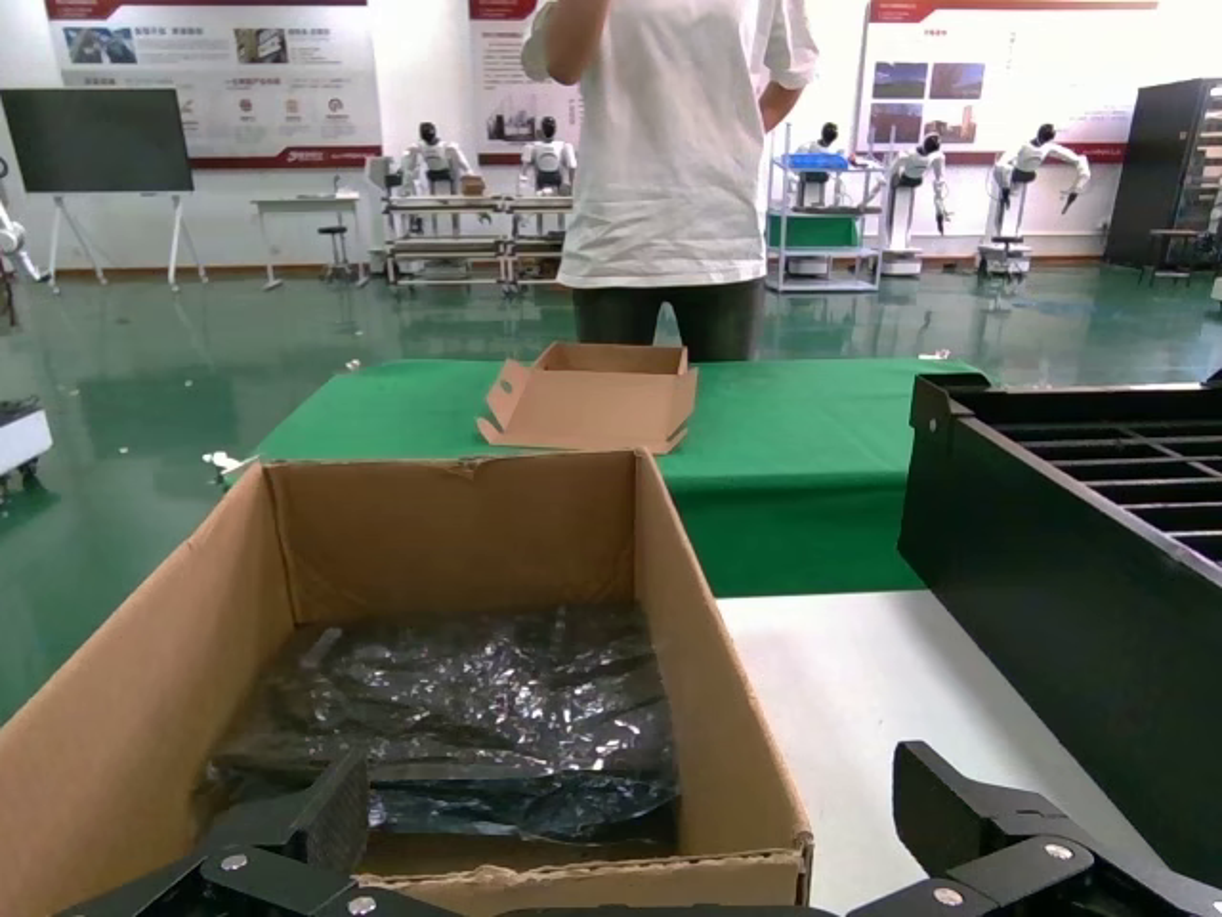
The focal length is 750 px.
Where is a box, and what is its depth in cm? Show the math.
Position in the image: (587, 396)
Opposite edges: (491, 391), (693, 402)
Span in pixels = √((693 - 491)² + (402 - 391)²) = 202 px
Real span ≈ 29.5 cm
Distance = focal length × real span / span in pixels = 750 × 29.5 / 202 = 109.5 cm
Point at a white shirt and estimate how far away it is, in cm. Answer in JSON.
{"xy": [673, 132], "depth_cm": 129.7}
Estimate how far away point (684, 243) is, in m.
1.33
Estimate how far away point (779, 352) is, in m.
4.95
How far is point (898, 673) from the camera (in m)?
0.52
